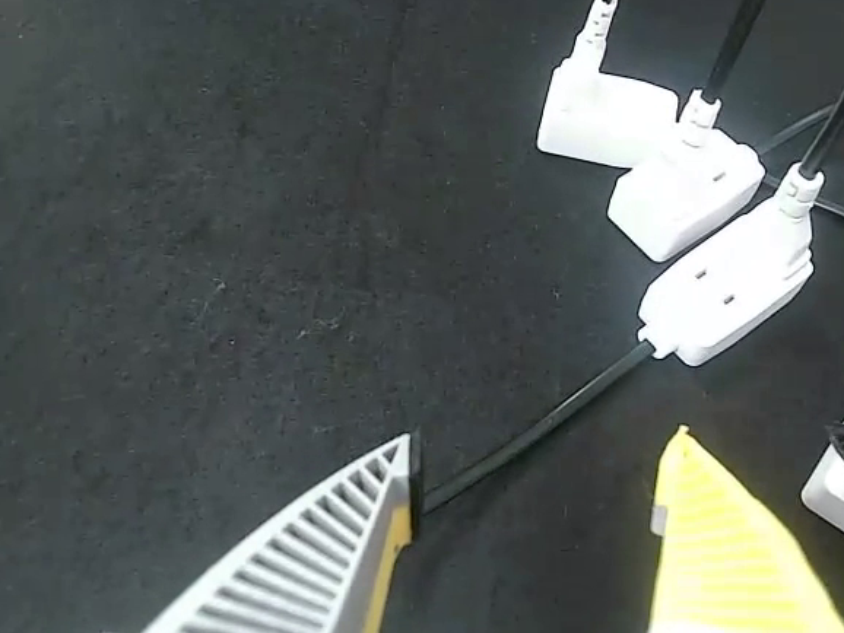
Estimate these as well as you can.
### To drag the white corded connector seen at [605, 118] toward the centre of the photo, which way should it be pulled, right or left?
Left

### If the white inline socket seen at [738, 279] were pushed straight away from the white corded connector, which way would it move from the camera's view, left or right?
Right

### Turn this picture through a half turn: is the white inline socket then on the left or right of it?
Left

